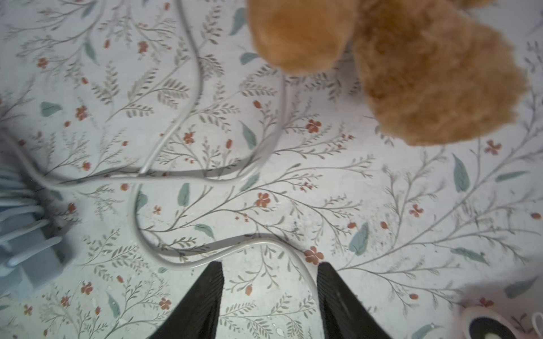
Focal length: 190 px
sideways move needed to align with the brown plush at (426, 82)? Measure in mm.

Right: 84 millimetres

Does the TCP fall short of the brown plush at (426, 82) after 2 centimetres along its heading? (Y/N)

Y

